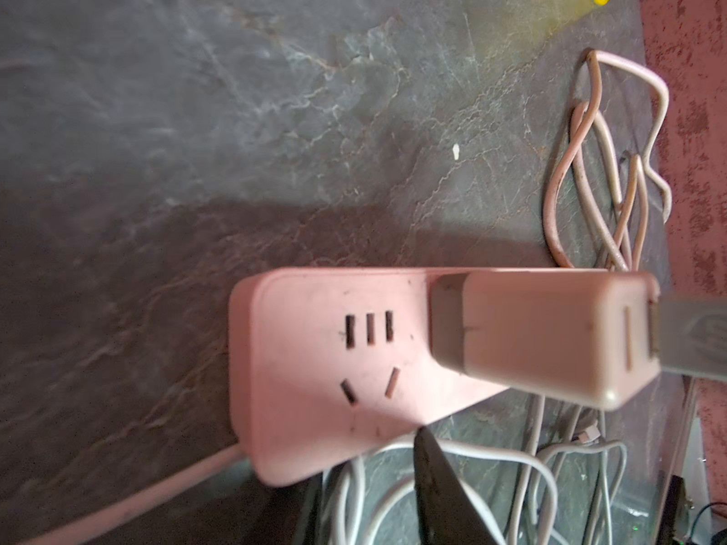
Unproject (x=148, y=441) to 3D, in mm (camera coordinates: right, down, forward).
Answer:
(-51, 38, 74)

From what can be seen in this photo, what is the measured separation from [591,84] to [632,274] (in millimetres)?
248

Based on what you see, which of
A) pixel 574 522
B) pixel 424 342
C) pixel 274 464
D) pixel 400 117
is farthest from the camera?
pixel 574 522

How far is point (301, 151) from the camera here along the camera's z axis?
0.329 feet

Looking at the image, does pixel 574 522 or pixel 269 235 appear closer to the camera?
pixel 269 235

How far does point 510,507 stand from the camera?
168 mm

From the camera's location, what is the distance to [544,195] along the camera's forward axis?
205mm

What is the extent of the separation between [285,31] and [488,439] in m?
0.187

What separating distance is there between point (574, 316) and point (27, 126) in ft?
0.385

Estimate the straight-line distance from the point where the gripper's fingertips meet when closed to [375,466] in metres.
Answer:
0.026

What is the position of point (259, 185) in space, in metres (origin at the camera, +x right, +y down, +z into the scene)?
(-0.031, -0.024, 0.092)

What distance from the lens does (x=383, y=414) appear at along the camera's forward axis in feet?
0.269

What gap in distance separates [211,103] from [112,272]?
0.159ft

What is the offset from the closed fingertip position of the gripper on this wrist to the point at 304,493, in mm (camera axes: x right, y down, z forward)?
(-15, -2, -24)

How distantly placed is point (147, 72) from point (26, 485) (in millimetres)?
89

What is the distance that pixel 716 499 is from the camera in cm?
56.0

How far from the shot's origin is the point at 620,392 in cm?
5.9

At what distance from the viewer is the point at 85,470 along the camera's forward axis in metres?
0.068

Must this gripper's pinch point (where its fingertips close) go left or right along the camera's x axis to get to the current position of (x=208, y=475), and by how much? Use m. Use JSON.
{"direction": "left", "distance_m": 0.042}

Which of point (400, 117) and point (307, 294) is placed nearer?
point (307, 294)

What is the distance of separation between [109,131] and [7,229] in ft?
0.090

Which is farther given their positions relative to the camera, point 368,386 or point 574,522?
point 574,522

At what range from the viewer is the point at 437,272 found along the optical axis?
0.095 m

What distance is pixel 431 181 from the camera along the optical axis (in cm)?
13.8

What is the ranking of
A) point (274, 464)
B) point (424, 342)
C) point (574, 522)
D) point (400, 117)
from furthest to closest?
point (574, 522)
point (400, 117)
point (424, 342)
point (274, 464)

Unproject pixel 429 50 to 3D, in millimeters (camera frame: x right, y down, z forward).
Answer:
(31, -96, 140)

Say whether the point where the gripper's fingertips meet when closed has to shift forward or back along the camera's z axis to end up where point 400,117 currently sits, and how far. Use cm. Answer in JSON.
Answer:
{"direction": "forward", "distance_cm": 3.2}
